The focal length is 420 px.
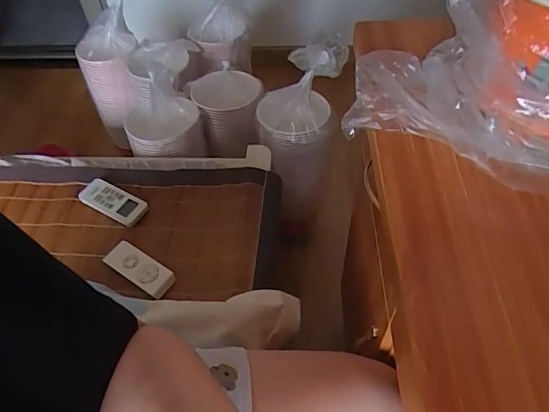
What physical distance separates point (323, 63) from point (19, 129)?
1386mm

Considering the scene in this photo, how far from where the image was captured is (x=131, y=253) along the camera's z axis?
694mm

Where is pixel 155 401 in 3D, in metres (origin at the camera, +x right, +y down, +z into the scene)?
(-0.073, 0.120, 0.260)

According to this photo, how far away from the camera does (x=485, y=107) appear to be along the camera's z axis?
35.4 centimetres

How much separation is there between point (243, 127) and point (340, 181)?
30.3cm

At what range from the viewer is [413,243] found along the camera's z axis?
0.328 m

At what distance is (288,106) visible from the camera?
33.15 inches

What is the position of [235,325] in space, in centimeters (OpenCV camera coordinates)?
(-5.2, 16.1, 56.7)

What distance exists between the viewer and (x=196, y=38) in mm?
1014

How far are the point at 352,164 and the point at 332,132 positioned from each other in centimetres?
15.2

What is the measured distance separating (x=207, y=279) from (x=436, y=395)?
1.492 ft

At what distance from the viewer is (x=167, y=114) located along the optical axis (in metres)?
0.894

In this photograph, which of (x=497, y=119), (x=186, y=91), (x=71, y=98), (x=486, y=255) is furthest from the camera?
(x=71, y=98)

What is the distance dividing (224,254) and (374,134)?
373 millimetres

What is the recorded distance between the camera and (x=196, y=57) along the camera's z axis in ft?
3.528

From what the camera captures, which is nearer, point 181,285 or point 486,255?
point 486,255

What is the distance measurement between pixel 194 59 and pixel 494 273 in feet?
3.118

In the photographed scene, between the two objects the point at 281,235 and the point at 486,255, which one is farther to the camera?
the point at 281,235

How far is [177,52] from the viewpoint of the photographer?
1045mm

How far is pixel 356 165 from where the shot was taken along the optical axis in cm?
99.1

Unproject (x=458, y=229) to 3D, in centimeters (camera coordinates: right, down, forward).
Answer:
(14.5, 1.8, 33.2)

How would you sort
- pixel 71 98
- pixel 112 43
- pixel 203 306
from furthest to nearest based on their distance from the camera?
pixel 71 98
pixel 112 43
pixel 203 306

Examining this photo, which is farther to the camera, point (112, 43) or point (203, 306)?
point (112, 43)
